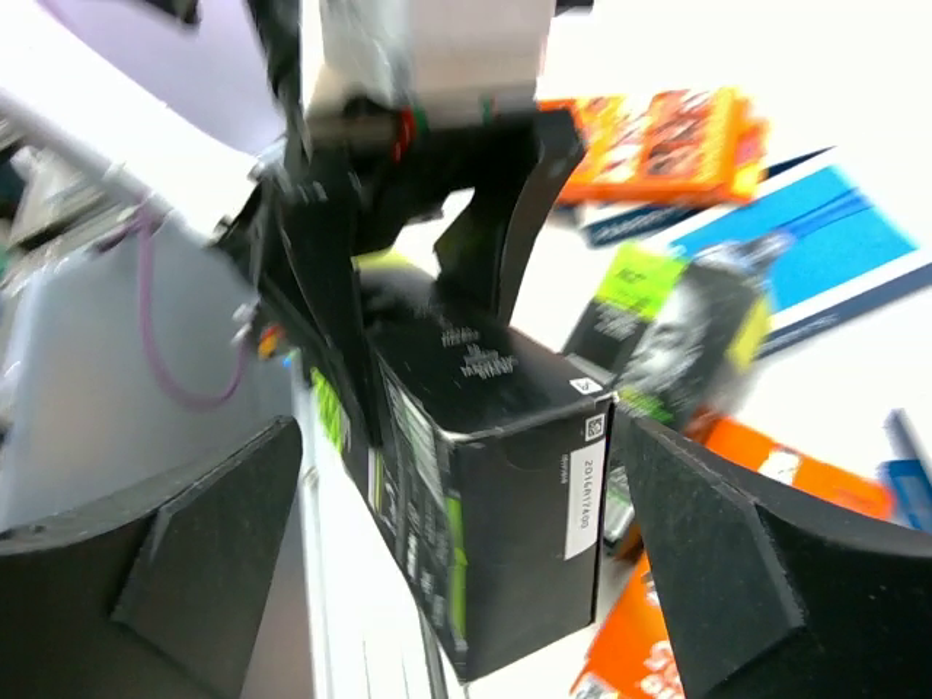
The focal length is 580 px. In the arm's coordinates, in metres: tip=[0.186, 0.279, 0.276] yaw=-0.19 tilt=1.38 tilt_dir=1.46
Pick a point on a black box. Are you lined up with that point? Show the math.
Black box: at (490, 465)
Going straight down, the gripper lands at: (452, 420)
Gap right in the image ≈ 0.007 m
Gap up in the image ≈ -0.011 m
Image right, in the arm's axes = (cos(yaw), sin(yaw)) = (cos(-0.19), sin(-0.19)) = (0.982, -0.189)
Image up, in the arm's axes = (-sin(yaw), cos(yaw)) = (0.189, 0.982)
Move = gap right × image right + gap up × image up = 0.007 × (0.982, -0.189) + (-0.011) × (0.189, 0.982) = (0.005, -0.012) m
Goal = tip + move = (0.186, 0.279) + (0.005, -0.012) = (0.191, 0.267) m
Length of the move = √(0.005² + (-0.012)²) = 0.013 m
Lined up (within 0.02 m)? 0.013 < 0.02, so yes
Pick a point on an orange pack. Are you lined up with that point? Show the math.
Orange pack: at (661, 152)
Going straight down, the gripper lands at: (452, 420)
Gap right in the image ≈ 0.078 m
Gap up in the image ≈ 0.283 m
Image right, in the arm's axes = (cos(yaw), sin(yaw)) = (cos(-0.19), sin(-0.19)) = (0.982, -0.189)
Image up, in the arm's axes = (-sin(yaw), cos(yaw)) = (0.189, 0.982)
Move = gap right × image right + gap up × image up = 0.078 × (0.982, -0.189) + 0.283 × (0.189, 0.982) = (0.130, 0.263) m
Goal = tip + move = (0.186, 0.279) + (0.130, 0.263) = (0.316, 0.542) m
Length of the move = √(0.130² + 0.263²) = 0.293 m
Lined up (within 0.02 m)? 0.293 ≥ 0.02, so no
